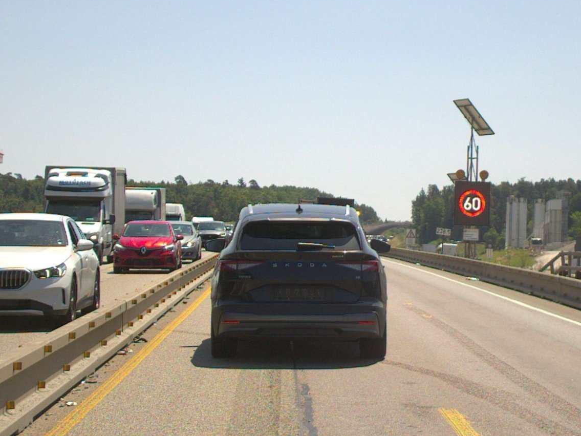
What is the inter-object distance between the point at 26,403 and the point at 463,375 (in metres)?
5.65

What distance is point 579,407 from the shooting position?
14017mm

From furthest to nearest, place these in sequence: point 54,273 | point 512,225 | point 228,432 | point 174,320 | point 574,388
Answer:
point 512,225 → point 174,320 → point 54,273 → point 574,388 → point 228,432

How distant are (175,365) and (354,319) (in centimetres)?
200

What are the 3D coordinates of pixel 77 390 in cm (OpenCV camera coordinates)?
(-173, 139, 1426)

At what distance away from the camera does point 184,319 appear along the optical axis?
82.7 feet

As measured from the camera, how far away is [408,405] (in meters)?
13.9

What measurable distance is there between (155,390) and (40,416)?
304cm

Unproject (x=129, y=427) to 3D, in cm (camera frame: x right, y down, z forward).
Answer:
(-115, 148, 1254)

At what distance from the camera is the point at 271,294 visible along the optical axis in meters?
16.8

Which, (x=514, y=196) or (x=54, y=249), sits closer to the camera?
(x=54, y=249)

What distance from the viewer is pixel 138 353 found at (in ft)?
61.6

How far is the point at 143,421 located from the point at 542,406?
130 inches

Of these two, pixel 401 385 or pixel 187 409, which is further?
pixel 401 385

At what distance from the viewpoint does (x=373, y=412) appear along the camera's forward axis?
1358cm

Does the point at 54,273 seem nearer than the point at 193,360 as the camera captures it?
No

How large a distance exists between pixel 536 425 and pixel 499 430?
45 cm

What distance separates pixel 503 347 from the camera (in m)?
20.4

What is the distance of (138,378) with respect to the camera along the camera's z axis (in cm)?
1623

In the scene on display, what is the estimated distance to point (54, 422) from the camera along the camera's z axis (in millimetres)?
12742

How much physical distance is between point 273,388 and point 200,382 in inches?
31.3

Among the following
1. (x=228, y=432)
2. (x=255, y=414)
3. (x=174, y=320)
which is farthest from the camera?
(x=174, y=320)

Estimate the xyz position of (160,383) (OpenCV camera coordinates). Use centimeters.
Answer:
(-116, 148, 1572)
